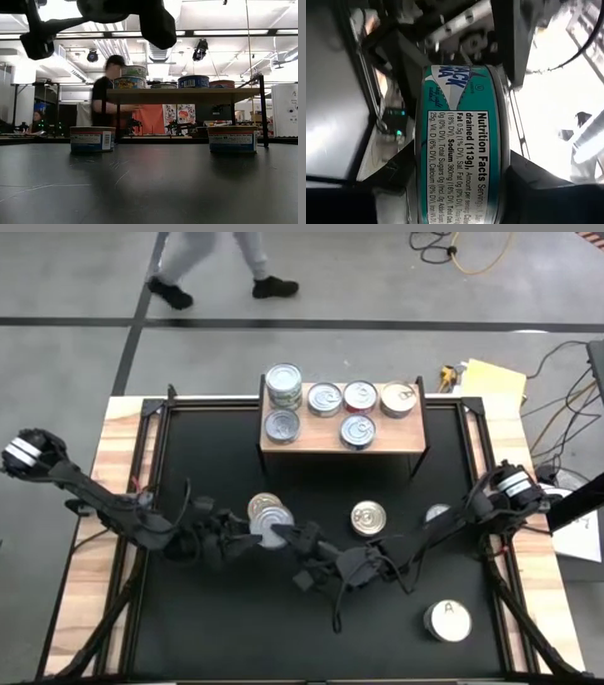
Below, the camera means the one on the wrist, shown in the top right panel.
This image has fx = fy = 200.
Depth reading at point (463, 58)?
a) 0.7 ft
b) 0.4 ft
a)
Tell me how far into the scene point (577, 135) sits, measured from the camera.
a) 12.6 ft
b) 18.3 ft
c) 8.6 ft
d) 26.6 ft
c)
How far is point (562, 97) away from the teal tuna can @ (465, 143)?
a) 10.8 ft
b) 6.2 ft
a)
